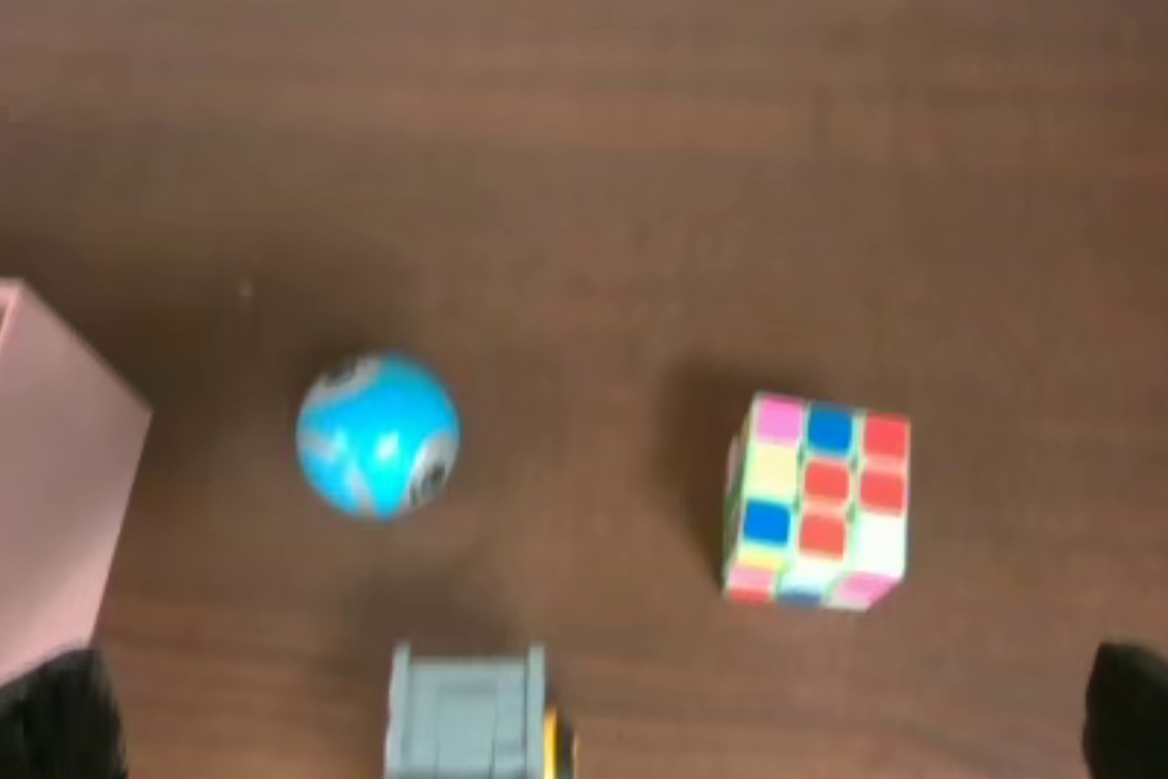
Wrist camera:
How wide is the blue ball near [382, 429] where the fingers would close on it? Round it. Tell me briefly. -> Maybe 6 cm.
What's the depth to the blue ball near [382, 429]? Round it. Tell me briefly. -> 34 cm from the camera.
